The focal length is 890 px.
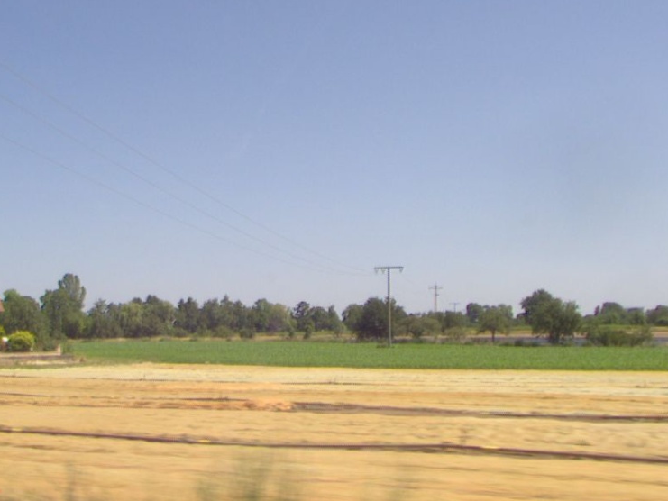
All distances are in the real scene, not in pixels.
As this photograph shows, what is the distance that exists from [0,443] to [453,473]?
34.7ft

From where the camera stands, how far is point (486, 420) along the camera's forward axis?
82.1ft

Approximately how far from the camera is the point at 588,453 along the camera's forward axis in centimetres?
1699

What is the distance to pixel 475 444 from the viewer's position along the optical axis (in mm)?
18621

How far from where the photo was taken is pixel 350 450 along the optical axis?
1827cm

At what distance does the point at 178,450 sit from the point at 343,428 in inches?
236

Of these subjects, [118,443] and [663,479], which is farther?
[118,443]

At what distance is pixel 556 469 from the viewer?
14996 millimetres

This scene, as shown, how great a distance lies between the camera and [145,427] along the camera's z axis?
22.1 meters

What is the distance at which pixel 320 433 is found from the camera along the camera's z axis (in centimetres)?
2135

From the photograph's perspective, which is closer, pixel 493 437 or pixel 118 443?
pixel 118 443

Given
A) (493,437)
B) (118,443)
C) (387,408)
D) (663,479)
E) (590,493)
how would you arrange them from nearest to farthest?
(590,493) → (663,479) → (118,443) → (493,437) → (387,408)

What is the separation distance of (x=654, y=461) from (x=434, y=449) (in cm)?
408

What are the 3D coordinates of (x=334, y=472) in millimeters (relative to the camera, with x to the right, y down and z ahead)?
(-11, 3515, 14463)

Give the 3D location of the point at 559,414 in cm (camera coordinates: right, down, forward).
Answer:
(681, 491, 2824)

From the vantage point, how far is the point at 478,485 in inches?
523

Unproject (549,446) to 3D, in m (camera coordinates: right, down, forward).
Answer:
(4.25, 3.82, 18.32)

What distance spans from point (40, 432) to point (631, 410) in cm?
1848

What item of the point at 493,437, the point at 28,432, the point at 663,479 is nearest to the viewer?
the point at 663,479

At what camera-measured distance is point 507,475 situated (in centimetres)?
1470

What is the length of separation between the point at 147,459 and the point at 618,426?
1300 cm

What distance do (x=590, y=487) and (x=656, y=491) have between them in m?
0.84

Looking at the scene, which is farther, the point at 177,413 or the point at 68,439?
the point at 177,413
